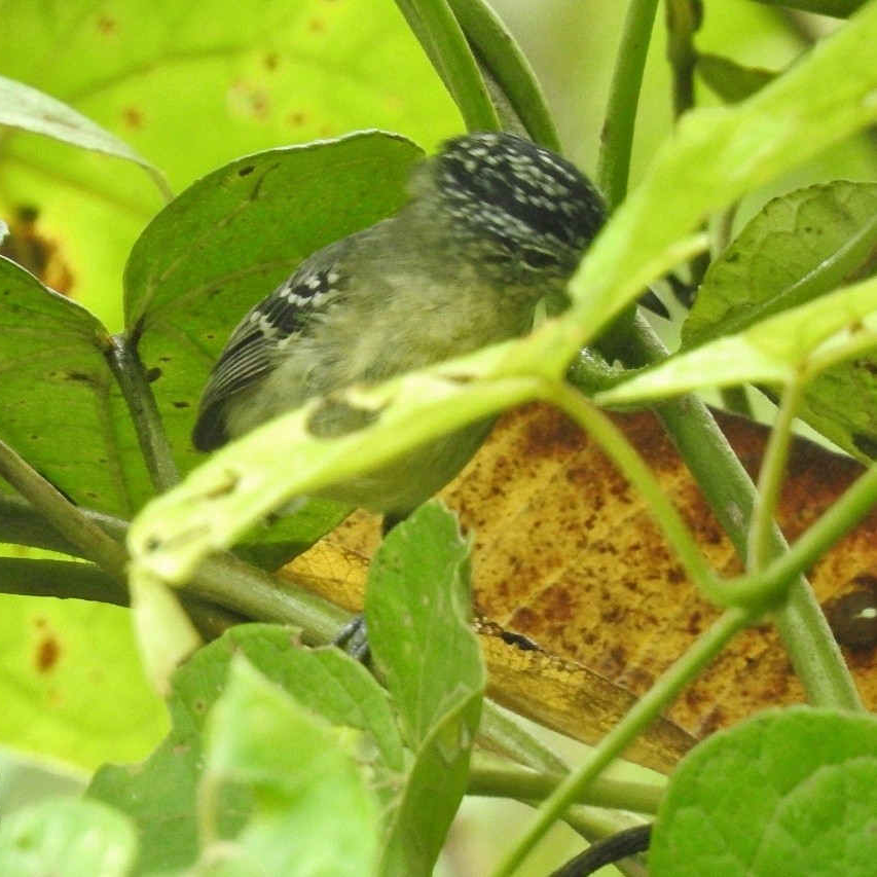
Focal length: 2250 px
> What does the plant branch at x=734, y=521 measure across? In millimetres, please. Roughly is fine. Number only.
7
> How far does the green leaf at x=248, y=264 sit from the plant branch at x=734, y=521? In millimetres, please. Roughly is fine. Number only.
100
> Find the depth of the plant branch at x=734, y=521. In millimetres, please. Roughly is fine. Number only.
313
